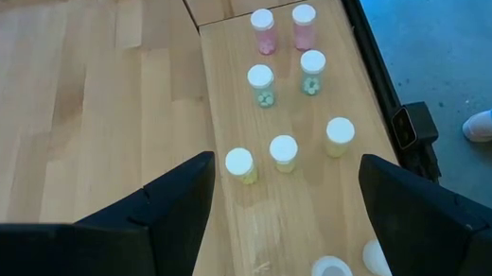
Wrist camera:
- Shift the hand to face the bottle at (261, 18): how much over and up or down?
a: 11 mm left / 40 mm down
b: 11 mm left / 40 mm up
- b
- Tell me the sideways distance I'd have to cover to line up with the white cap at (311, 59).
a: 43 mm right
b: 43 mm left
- a
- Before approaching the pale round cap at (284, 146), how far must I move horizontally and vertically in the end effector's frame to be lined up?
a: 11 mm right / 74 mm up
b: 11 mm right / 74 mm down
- b
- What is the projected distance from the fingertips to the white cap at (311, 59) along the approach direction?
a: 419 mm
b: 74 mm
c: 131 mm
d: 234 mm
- d
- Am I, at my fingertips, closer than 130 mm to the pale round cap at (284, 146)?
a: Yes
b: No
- b
